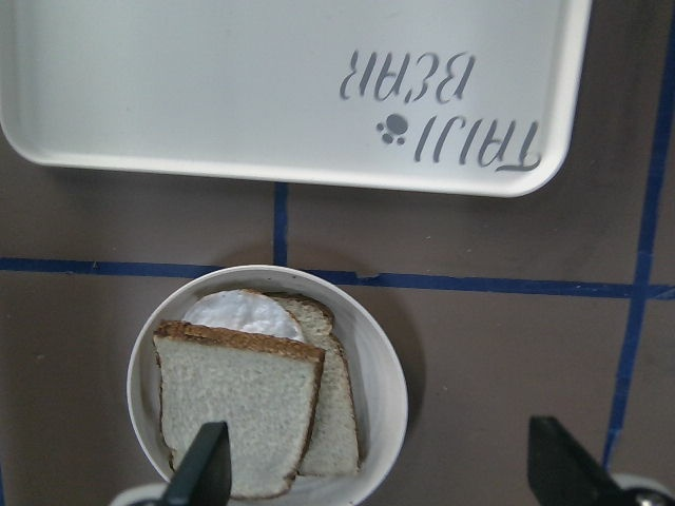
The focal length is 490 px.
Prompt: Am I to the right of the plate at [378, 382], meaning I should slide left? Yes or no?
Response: No.

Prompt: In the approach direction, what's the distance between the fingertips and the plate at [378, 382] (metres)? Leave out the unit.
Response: 0.175

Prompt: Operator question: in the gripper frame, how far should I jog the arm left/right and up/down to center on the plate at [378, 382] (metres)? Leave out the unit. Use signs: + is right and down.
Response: 0.014, 0.051

